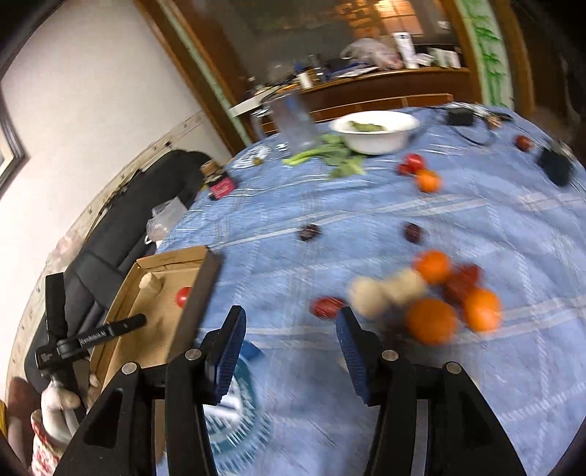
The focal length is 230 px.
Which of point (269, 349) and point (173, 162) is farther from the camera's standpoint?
point (173, 162)

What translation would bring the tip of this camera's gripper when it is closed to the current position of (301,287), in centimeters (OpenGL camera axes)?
(1.2, 0.0, -10.1)

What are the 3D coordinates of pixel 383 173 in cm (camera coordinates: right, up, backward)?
(13.8, 11.6, -29.8)

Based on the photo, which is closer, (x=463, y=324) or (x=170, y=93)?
(x=463, y=324)

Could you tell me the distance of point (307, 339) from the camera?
189 millimetres

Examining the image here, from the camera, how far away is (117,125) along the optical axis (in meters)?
0.935

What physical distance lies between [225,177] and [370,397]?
1.580ft

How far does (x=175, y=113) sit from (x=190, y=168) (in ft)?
1.792

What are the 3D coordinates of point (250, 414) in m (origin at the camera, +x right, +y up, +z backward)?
(-0.034, -0.141, -0.157)

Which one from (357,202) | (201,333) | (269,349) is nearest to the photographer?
(269,349)

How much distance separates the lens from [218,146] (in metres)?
1.555

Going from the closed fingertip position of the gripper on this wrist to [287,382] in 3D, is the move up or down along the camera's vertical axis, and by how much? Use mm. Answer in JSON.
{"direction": "down", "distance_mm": 73}

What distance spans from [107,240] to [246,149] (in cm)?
86.2

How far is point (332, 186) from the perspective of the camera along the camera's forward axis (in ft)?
1.063

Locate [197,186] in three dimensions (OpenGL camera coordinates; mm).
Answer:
(-540, 383, -1198)

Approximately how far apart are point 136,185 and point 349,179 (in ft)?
4.032

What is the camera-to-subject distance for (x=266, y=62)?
3.112 feet

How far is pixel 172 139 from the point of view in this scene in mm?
1273

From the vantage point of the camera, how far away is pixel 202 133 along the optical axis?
1.439 metres

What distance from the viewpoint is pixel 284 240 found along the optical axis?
29.4 cm

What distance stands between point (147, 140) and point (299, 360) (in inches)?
62.34

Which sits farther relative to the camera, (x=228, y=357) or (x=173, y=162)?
(x=173, y=162)

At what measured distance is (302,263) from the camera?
0.253 meters

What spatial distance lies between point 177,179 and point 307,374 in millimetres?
1293

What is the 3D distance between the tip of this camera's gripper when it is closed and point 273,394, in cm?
9.3

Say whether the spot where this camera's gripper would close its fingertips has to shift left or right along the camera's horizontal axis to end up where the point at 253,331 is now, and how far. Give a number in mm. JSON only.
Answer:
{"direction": "left", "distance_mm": 38}

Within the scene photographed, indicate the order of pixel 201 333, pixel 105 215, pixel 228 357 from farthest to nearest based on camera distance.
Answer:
pixel 105 215
pixel 201 333
pixel 228 357
